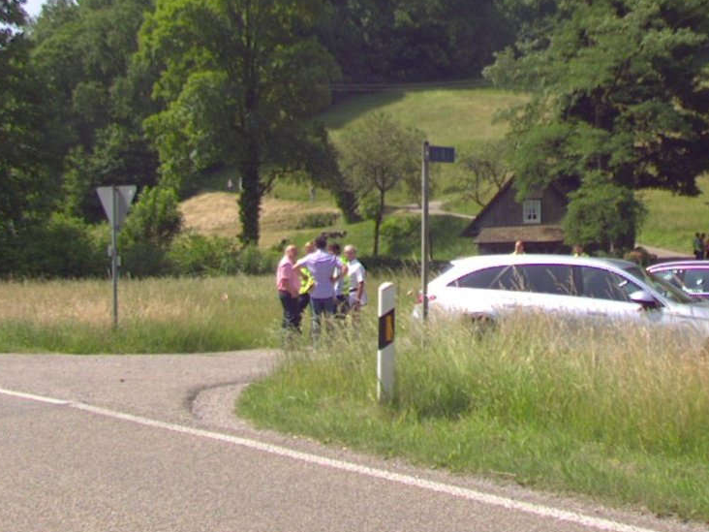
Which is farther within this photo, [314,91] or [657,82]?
[314,91]

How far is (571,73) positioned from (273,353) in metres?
33.0

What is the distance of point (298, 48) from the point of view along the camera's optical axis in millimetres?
49503

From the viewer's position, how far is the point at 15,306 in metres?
18.0

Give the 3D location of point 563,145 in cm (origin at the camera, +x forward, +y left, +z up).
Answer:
(4914, -1086, 603)

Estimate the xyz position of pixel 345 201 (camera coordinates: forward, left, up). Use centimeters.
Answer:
(7941, 60, 523)

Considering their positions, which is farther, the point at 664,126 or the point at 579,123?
the point at 664,126

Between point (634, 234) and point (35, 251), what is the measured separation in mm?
27957

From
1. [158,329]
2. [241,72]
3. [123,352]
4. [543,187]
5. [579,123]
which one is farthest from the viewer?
[241,72]

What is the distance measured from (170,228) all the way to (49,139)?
55.6 ft

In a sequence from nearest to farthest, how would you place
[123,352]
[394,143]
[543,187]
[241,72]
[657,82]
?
[123,352]
[657,82]
[543,187]
[241,72]
[394,143]

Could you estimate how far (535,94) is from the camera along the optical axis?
44136 millimetres

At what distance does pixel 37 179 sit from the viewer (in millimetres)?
44941

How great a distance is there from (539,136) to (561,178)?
19.1 feet

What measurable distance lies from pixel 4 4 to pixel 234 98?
1195 centimetres

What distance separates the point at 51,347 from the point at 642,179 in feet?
136

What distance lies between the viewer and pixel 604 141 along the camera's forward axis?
41.7 metres

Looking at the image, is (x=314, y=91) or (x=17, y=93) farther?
(x=314, y=91)

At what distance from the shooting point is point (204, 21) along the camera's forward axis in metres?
50.9

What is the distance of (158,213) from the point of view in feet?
199

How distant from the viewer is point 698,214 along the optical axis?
5754 cm

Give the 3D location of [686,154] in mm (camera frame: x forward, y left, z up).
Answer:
(48083, -16986, 5519)

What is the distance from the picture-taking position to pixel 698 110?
4646 centimetres
